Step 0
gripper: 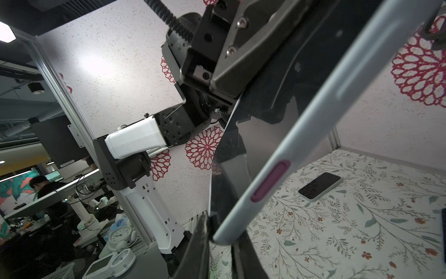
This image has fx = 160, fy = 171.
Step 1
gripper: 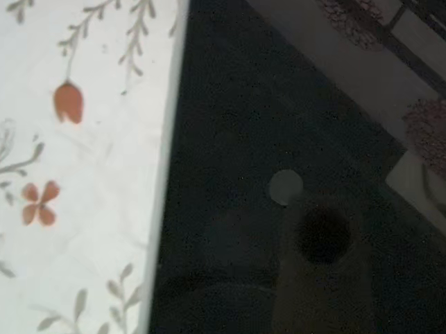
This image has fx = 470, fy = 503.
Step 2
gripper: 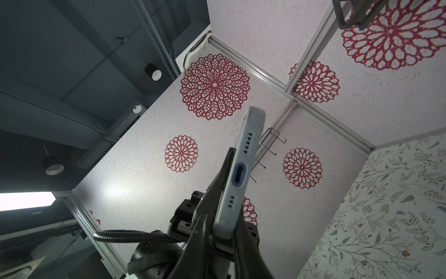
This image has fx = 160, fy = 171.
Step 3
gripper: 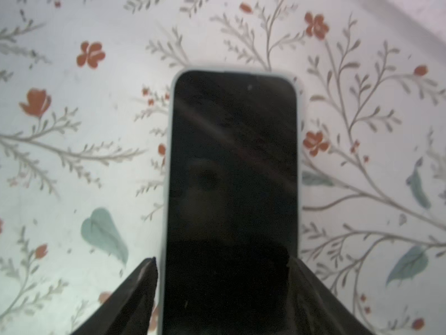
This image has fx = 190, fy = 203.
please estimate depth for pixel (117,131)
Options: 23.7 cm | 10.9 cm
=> 10.9 cm
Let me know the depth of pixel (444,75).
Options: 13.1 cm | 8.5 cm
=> 13.1 cm
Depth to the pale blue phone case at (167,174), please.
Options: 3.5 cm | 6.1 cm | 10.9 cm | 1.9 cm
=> 10.9 cm
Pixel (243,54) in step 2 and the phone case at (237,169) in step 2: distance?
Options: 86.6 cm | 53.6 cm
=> 86.6 cm
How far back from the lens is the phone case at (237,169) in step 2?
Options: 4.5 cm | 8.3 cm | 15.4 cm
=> 8.3 cm
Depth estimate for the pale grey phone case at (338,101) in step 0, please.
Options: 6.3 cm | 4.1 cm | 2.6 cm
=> 4.1 cm
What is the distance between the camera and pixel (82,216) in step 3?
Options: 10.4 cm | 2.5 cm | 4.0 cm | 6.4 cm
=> 10.4 cm
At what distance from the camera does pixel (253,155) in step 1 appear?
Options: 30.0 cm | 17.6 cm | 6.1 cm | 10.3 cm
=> 10.3 cm
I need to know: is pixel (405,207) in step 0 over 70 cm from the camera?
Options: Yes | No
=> No
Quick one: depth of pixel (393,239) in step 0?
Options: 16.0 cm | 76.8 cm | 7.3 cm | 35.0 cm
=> 35.0 cm
